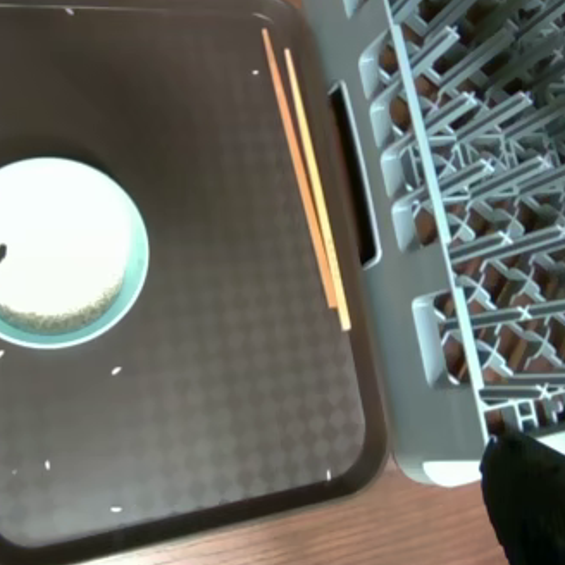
Q1. How far are the tips of the gripper jaws from the black tray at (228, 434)? Reply in plain English.
A1. The fingertips are 315 mm from the black tray.

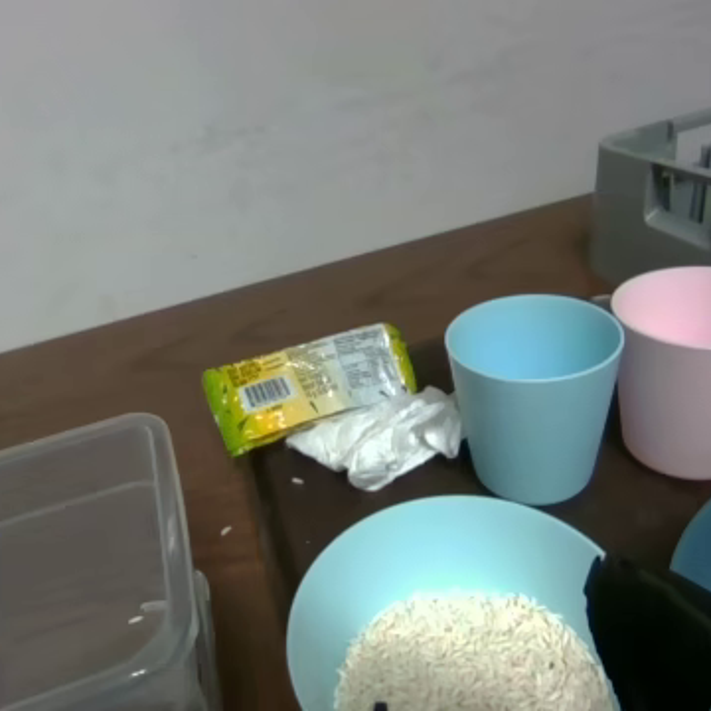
Q2. How far are the tips of the gripper jaws from the green-yellow snack wrapper? Reply in plain English.
A2. The fingertips are 300 mm from the green-yellow snack wrapper.

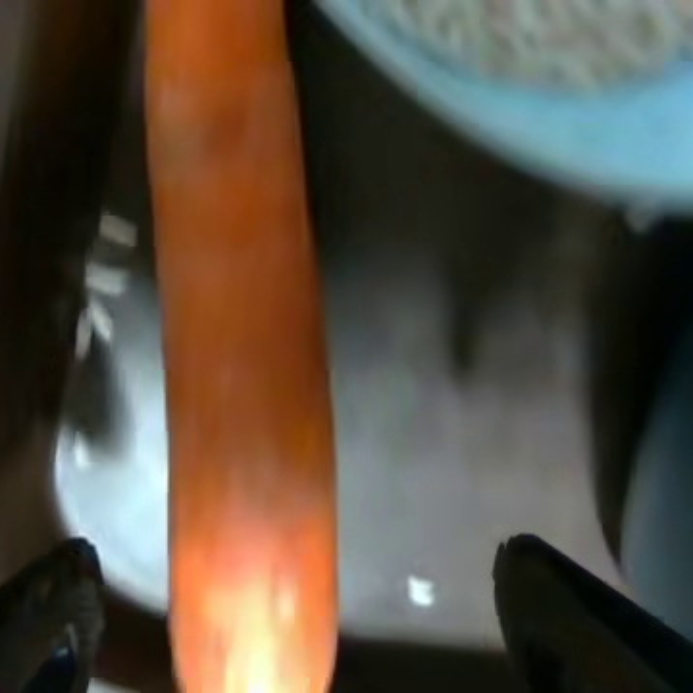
Q3. How far are the tips of the gripper jaws from the carrot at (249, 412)? Reply in plain English.
A3. The fingertips are 27 mm from the carrot.

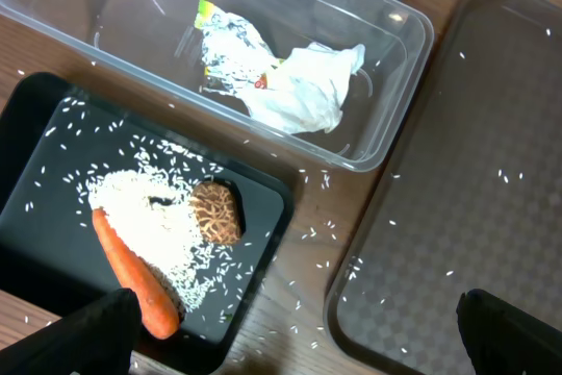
Q4. How far are the tips of the gripper jaws from the carrot? Reply in plain English.
A4. The fingertips are 270 mm from the carrot.

